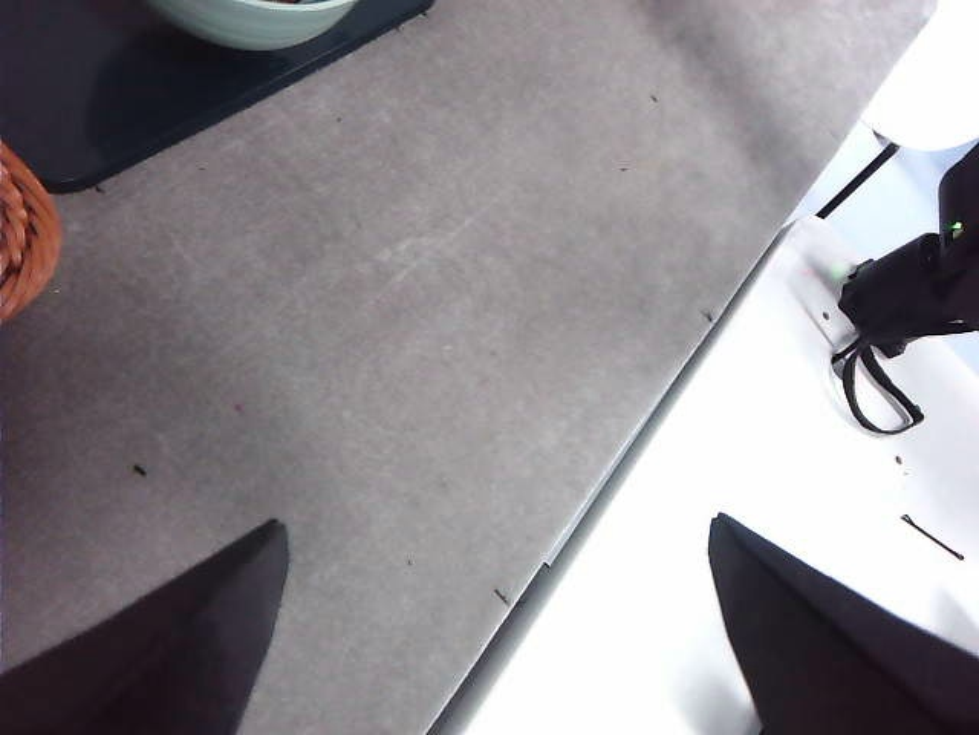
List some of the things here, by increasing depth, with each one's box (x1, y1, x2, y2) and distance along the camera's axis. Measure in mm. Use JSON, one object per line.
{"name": "brown wicker basket", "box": [0, 142, 63, 322], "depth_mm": 220}
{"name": "black tray", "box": [0, 0, 433, 193], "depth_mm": 304}

